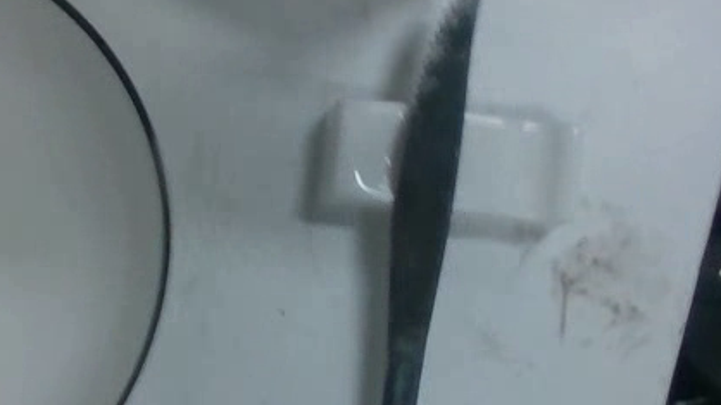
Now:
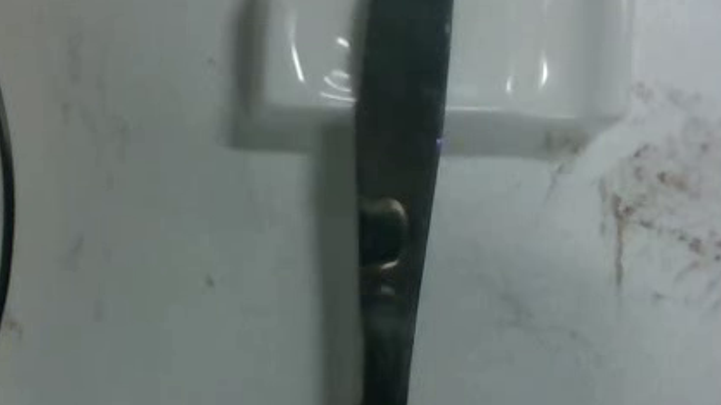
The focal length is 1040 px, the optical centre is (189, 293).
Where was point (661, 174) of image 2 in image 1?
[595, 259]
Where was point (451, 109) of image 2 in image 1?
[455, 209]
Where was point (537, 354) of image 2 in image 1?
[505, 377]
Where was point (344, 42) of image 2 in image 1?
[387, 160]
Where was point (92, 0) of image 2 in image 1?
[213, 116]
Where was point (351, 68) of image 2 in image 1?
[391, 176]
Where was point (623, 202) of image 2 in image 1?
[568, 276]
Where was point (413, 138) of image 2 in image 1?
[429, 225]
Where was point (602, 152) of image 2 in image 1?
[556, 242]
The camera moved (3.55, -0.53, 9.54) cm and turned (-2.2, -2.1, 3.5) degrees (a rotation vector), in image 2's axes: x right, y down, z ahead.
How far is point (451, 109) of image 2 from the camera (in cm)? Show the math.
Same point in image 1: (455, 209)
Lens distortion: small
With the camera's turn undone = (455, 209) rotated by (2.2, 2.1, -3.5) degrees = (490, 150)
Shift in y = 150 - 109 = 41 px
Pixels from centre = 150 - 293 = -143 px
Depth = (focal length · move down - pixels from centre · move ahead) / shift = (1040 · (-0.53) - (-143) · 9.54) / 41 = (-551.2 - (-1364.22)) / 41 = 813.02 / 41 = 19.8 cm
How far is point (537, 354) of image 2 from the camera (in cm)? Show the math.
Same point in image 1: (505, 377)
Lens distortion: small
With the camera's turn undone = (505, 377) rotated by (2.2, 2.1, -3.5) degrees = (550, 317)
Shift in y = 317 - 354 = -37 px
Pixels from centre = 317 - 293 = 24 px
Depth = (focal length · move down - pixels from centre · move ahead) / shift = (1040 · (-0.53) - 24 · 9.54) / (-37) = (-551.2 - 228.96) / (-37) = -780.16 / (-37) = 21.1 cm
